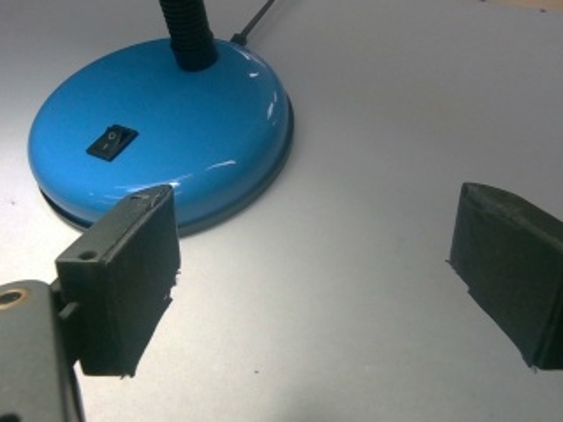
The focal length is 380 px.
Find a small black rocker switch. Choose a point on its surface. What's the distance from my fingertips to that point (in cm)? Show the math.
Where the fingertips would meet: at (318, 233), depth ≈ 11.2 cm
Small black rocker switch: at (111, 141), depth ≈ 18.3 cm
Forward = object depth - fingertip depth = 18.3 - 11.2 = 7.1 cm
Right of the fingertips ≈ -9.3 cm
Down from the fingertips ≈ -4.0 cm
Distance = √(forward² + right² + down²) = √(7.1² + (-9.3)² + (-4.0)²) = 12.4 cm
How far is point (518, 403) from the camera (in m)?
0.131
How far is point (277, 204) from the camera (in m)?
0.188
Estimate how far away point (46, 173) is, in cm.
18.0
